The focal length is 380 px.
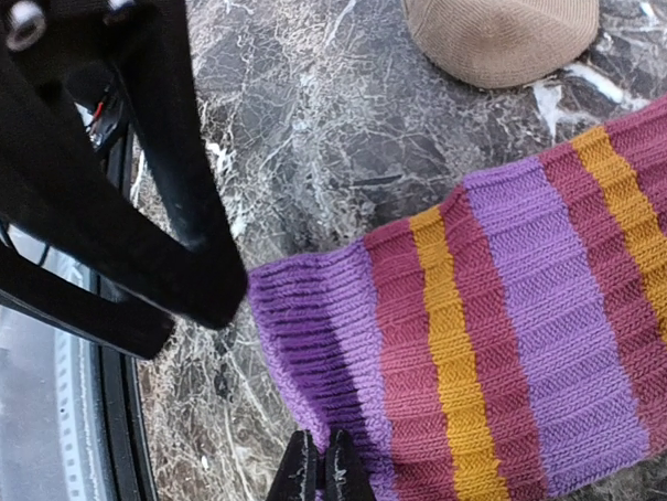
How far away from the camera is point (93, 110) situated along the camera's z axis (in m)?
0.30

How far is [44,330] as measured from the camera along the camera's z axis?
0.26m

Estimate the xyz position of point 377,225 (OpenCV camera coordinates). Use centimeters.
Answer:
(1.3, -0.7, 11.3)

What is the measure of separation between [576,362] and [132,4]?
114 millimetres

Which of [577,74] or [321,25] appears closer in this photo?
[577,74]

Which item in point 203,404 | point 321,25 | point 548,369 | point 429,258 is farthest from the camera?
point 321,25

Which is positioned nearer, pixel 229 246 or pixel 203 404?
pixel 229 246

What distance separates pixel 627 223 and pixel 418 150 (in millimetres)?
65

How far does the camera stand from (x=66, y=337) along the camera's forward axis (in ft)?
0.73

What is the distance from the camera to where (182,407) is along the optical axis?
13.8 cm

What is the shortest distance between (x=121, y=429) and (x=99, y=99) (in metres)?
0.30

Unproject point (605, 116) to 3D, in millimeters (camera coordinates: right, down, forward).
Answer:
(75, -37, 81)

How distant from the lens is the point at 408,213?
0.11 metres

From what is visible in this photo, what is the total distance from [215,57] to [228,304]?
198 mm

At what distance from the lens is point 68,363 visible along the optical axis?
0.690 feet

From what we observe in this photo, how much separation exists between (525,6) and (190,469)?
20.1 centimetres

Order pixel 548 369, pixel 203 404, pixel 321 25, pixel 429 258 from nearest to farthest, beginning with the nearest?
1. pixel 548 369
2. pixel 429 258
3. pixel 203 404
4. pixel 321 25

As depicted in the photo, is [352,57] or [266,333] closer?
[266,333]

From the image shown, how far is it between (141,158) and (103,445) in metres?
0.18

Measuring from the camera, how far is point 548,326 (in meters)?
0.07

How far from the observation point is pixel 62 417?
0.20 metres

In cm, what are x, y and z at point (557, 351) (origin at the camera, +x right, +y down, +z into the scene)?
(4.9, 2.2, 7.1)

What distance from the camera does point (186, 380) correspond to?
140 millimetres
